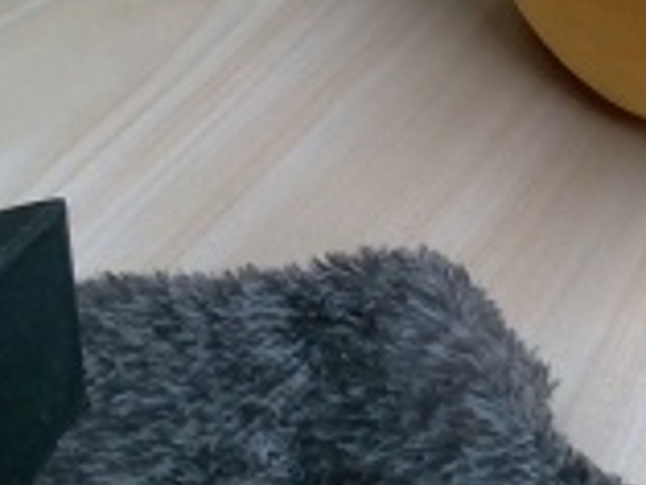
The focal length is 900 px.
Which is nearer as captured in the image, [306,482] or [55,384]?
[55,384]

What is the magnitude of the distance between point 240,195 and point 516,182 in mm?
66

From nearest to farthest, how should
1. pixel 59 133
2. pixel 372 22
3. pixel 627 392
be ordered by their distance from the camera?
pixel 627 392 < pixel 59 133 < pixel 372 22

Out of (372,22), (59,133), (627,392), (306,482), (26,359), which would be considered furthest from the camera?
(372,22)

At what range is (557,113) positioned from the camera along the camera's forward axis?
0.749 ft

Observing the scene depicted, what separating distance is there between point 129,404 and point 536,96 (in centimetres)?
13.8

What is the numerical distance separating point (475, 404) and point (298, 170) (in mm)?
91

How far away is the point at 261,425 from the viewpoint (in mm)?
153

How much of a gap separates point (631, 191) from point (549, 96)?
0.114 ft

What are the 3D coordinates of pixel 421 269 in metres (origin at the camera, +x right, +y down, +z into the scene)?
(0.018, 0.005, 0.161)

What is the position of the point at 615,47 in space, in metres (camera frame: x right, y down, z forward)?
(0.067, -0.045, 0.197)

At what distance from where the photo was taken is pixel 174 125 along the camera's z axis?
0.209 metres

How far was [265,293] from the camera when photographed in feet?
0.551

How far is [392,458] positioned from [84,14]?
149mm

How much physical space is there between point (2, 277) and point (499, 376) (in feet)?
0.259

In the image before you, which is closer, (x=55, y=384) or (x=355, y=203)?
(x=55, y=384)

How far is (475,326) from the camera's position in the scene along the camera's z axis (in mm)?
148

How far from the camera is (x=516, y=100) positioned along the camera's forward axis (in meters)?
0.229

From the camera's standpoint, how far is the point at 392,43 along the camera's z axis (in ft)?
0.774

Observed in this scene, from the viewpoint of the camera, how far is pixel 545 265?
0.199 meters

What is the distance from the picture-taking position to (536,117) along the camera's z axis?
227 mm

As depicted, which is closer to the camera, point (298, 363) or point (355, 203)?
point (298, 363)

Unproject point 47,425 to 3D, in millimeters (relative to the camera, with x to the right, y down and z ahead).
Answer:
(-27, 18, 90)
